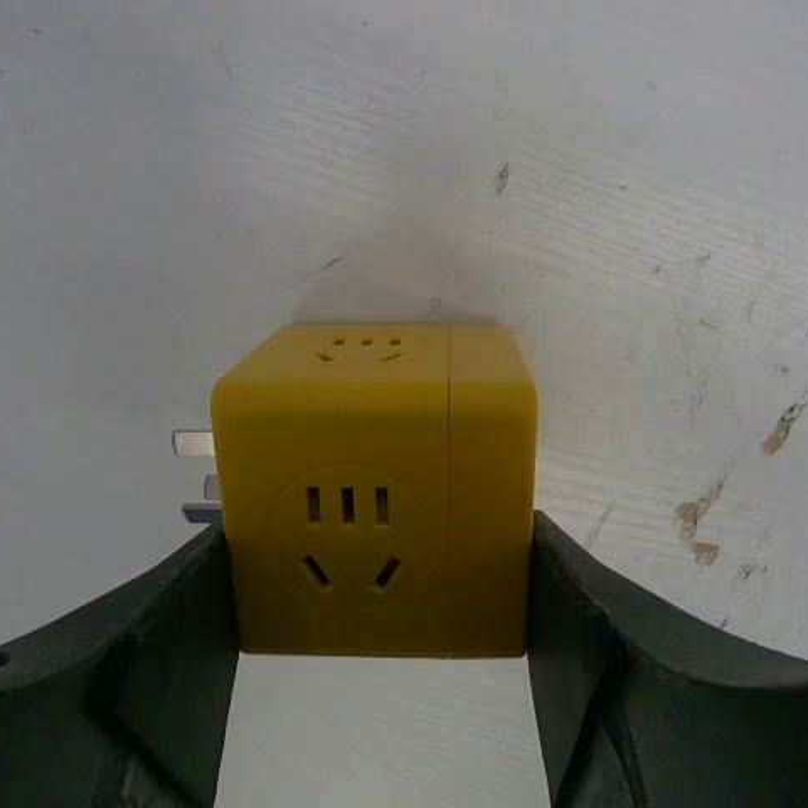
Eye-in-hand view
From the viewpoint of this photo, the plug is 12.1 cm away.
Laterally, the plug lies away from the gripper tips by 0.1 cm to the left.
